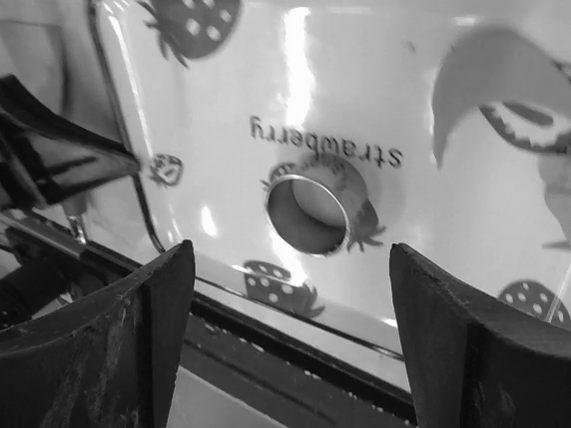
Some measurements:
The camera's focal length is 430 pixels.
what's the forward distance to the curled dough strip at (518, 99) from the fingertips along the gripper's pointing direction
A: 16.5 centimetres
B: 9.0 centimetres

B

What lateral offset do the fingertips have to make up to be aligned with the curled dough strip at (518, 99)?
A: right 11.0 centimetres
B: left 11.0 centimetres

A

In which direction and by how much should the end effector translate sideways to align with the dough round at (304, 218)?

Right 0.5 centimetres

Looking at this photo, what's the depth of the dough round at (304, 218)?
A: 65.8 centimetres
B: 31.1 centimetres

B

